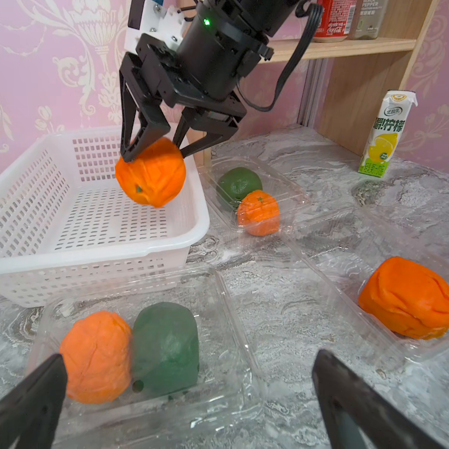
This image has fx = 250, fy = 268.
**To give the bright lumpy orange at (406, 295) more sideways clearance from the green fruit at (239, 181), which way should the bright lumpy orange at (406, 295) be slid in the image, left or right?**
right

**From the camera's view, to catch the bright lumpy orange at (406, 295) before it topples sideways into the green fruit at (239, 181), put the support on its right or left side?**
left

